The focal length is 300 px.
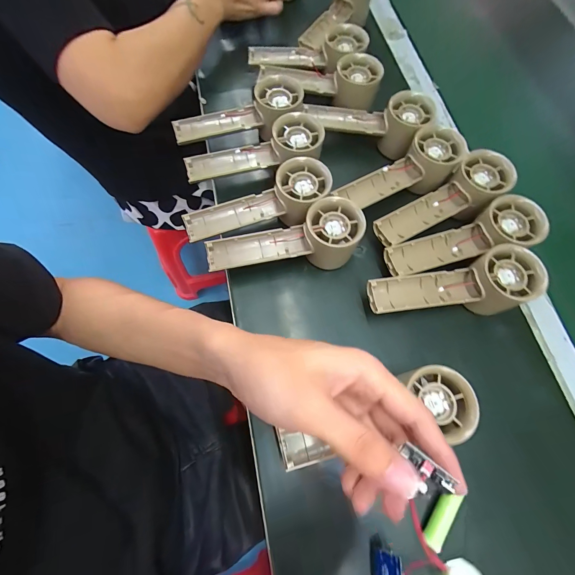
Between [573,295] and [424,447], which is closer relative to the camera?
[424,447]

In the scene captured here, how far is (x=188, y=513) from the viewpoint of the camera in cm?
38.1

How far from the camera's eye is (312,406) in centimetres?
15.0

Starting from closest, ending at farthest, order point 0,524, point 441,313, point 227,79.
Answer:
point 0,524 < point 441,313 < point 227,79

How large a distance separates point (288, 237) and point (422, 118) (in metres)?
0.22

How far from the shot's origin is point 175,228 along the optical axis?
686 mm

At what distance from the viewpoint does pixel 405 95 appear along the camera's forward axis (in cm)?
35.5

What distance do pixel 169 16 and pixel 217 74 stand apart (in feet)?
0.33

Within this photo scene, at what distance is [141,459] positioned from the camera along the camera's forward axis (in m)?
0.36

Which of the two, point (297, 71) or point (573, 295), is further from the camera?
point (573, 295)

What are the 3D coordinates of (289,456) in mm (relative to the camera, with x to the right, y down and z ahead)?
(2, 137, 240)

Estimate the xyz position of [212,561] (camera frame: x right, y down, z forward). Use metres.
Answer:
(-0.101, 0.368, 0.399)

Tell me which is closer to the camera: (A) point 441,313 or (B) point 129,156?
(A) point 441,313

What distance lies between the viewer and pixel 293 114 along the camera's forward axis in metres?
0.34

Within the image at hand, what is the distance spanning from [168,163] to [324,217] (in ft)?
1.39

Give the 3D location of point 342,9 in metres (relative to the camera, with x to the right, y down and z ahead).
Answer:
(0.082, -0.418, 0.447)

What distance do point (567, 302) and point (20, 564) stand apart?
70.5 cm

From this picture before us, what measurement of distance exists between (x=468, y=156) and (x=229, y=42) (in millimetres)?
417

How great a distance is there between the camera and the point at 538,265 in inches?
10.69

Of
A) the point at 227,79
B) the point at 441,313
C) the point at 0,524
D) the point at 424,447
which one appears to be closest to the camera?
the point at 424,447

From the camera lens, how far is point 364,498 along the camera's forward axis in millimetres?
168

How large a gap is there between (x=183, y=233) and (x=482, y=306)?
708 mm

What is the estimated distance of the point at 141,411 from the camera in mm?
380
